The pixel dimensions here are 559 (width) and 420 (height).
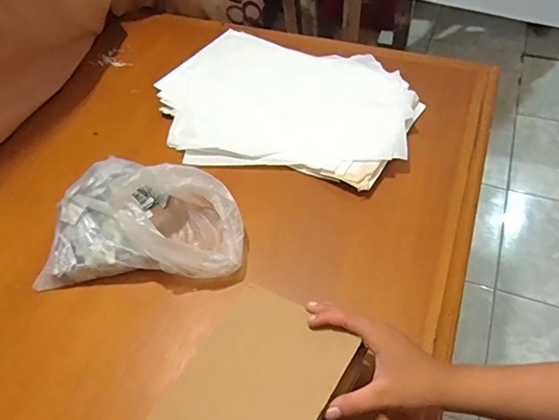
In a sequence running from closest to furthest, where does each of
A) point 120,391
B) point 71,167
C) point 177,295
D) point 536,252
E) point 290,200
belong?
point 120,391
point 177,295
point 290,200
point 71,167
point 536,252

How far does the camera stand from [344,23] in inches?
69.01

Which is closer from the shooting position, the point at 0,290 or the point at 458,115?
the point at 0,290

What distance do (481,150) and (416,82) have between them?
18.0 cm

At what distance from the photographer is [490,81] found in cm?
78.8

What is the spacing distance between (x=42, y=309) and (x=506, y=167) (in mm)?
1547

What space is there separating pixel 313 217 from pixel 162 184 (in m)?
0.21

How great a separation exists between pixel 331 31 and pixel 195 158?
1.27m

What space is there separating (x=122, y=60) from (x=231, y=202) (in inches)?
19.16

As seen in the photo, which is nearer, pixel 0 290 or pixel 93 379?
pixel 93 379

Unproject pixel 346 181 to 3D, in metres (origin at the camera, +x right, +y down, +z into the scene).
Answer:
(0.097, -0.041, 0.676)

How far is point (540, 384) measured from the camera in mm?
382

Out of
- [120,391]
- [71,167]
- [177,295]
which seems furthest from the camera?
[71,167]

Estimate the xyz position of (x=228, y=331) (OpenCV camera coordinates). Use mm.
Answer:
(-52, 123, 476)

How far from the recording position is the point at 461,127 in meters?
0.75

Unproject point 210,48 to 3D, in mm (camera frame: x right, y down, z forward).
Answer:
(-134, -311, 903)

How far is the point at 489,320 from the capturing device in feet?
4.39

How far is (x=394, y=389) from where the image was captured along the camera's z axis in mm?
409

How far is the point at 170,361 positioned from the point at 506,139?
160.7 cm

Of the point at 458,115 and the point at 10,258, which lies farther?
the point at 458,115

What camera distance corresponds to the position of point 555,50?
79.29 inches

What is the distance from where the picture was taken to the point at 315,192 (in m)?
0.68

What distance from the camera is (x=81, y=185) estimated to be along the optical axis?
2.099ft
